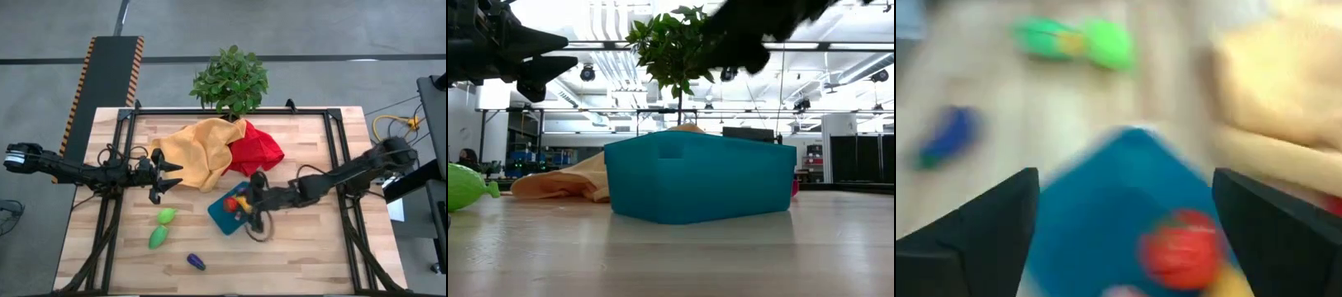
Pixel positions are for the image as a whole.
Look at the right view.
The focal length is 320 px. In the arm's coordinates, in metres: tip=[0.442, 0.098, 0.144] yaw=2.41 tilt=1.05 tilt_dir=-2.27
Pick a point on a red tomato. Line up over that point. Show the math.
Red tomato: at (1182, 247)
Spot straight below the gripper: (1130, 289)
Offset right in the picture: about 0.031 m
Offset up in the picture: about 0.010 m
Picture right, in the arm's axes = (cos(yaw), sin(yaw)) = (cos(2.41), sin(2.41)) = (-0.744, 0.668)
Picture up, in the arm's axes = (-sin(yaw), cos(yaw)) = (-0.668, -0.744)
Move = offset right * picture right + offset up * picture up = 0.031 * (-0.744, 0.668) + 0.010 * (-0.668, -0.744) = (-0.030, 0.013) m
New position = tip + move = (0.442, 0.098) + (-0.030, 0.013) = (0.412, 0.111) m
Length of the move = sqrt((-0.030)^2 + 0.013^2) = 0.033 m
Already lined up (within 0.02 m)? 0.033 >= 0.02, so no
